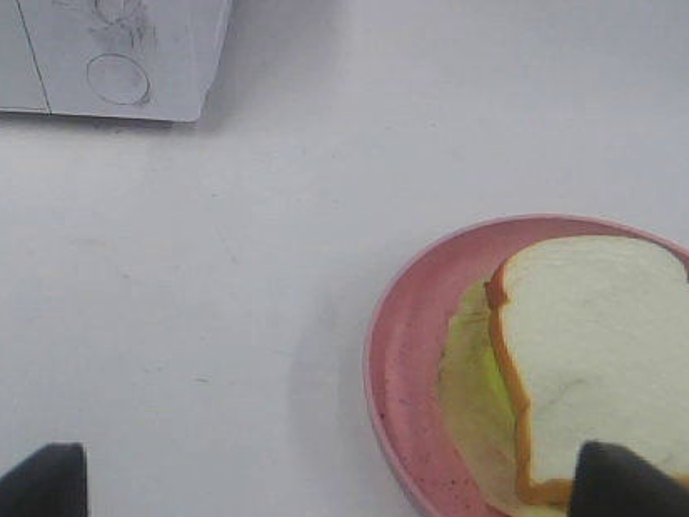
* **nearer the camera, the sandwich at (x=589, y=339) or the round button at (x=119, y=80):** sandwich
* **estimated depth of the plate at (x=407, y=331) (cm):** 42.4
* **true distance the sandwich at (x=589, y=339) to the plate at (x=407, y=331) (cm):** 9.3
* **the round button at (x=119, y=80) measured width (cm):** 3.5
